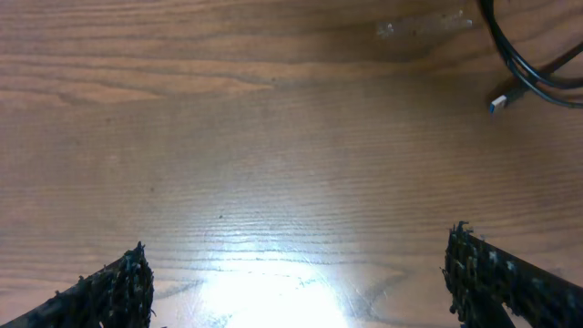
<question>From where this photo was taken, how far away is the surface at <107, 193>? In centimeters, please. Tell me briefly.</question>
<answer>28.6 cm.</answer>
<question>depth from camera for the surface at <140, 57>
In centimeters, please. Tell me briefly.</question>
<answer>It's roughly 27.8 cm from the lens.</answer>
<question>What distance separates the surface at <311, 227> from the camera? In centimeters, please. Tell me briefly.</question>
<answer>I'd say 27.5 cm.</answer>
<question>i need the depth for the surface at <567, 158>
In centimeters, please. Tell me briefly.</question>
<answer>Maybe 25.6 cm.</answer>
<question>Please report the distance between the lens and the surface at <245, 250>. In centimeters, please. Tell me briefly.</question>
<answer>28.0 cm or so.</answer>
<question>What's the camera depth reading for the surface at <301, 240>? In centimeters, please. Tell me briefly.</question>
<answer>Around 27.6 cm.</answer>
